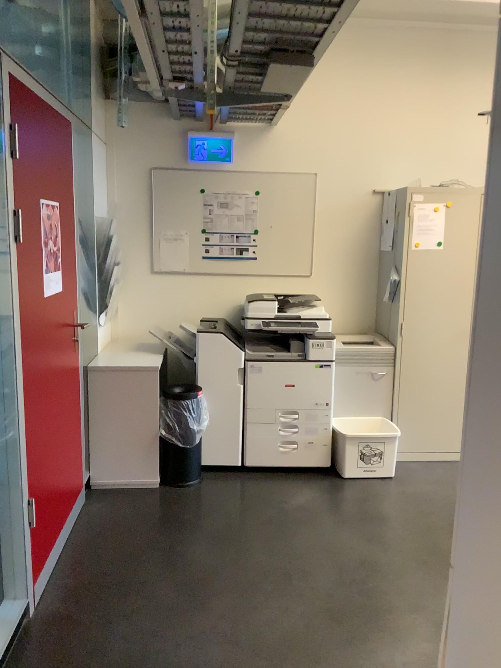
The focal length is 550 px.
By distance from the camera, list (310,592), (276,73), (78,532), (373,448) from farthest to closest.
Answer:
(373,448)
(78,532)
(276,73)
(310,592)

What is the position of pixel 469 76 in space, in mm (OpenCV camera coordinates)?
(1591, -1813, 4004)

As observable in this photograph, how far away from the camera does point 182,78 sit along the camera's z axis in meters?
2.77

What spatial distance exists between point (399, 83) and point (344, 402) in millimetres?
2320

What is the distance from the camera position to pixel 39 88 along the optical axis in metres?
2.29

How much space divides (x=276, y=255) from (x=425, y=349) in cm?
126

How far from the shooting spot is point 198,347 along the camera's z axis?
3.65 meters

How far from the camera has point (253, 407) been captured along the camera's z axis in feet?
11.8

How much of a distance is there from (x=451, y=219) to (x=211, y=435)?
7.05 ft

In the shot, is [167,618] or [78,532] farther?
[78,532]

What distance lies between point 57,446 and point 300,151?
2.64 meters

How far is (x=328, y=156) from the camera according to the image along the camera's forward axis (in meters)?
4.05

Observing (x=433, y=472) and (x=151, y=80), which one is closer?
(x=151, y=80)

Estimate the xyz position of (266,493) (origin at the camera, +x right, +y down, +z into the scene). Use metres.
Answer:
(0.10, 1.02, 3.39)

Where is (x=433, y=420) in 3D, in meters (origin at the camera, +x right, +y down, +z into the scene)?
(1.29, 0.66, 3.90)

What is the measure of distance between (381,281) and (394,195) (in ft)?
2.11

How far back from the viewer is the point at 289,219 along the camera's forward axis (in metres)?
4.09

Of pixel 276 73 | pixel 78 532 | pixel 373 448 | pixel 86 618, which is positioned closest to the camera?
pixel 86 618

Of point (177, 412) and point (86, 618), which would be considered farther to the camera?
point (177, 412)

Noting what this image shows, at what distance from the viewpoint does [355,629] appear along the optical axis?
2.21 m

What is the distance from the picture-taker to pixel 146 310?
413 cm

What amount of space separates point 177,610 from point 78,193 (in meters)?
2.14

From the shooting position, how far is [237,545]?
9.14ft
